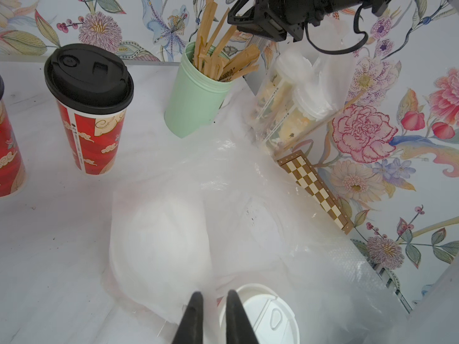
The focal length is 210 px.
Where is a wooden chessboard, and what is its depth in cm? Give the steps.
Location: (295, 163)
Opposite edges: (288, 155), (352, 223)
Size in pixels = sqrt((352 - 288)**2 + (223 - 155)**2) = 93 px
Physical size ~ 24.1 cm
Depth = focal length * physical size / size in pixels = 210 * 24.1 / 93 = 54.4 cm
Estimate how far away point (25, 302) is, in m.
0.260
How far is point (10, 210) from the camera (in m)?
0.292
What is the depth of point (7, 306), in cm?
25.2
